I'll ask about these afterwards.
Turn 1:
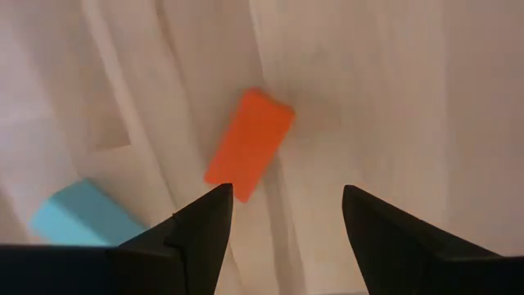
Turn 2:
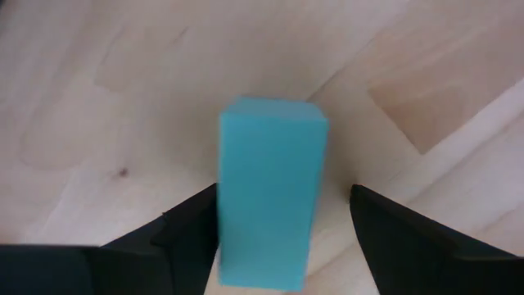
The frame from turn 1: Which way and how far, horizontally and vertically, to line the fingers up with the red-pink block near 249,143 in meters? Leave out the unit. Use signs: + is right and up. (-0.019, 0.007)
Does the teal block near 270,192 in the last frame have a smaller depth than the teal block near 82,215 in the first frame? Yes.
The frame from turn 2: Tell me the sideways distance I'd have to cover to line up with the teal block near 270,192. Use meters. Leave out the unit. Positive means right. -0.008
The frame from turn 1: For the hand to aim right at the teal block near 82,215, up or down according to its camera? down
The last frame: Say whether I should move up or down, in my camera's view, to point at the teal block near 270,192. up
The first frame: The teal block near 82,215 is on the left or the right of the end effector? left
